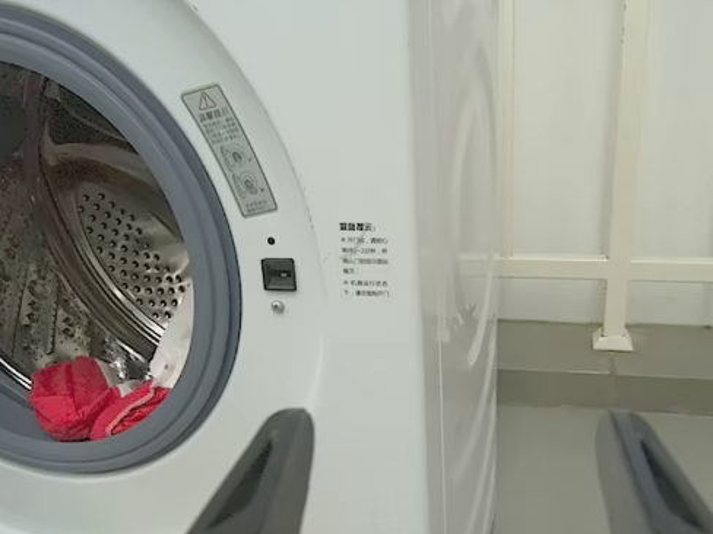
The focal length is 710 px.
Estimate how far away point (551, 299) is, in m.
1.513
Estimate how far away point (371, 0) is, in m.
0.380
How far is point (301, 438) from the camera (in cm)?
10.1
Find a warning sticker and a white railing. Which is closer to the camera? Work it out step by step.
Warning sticker: at (208, 105), depth ≈ 43.7 cm
White railing: at (617, 269), depth ≈ 138.2 cm
Depths: 43.7 < 138.2
Closer to the camera: warning sticker
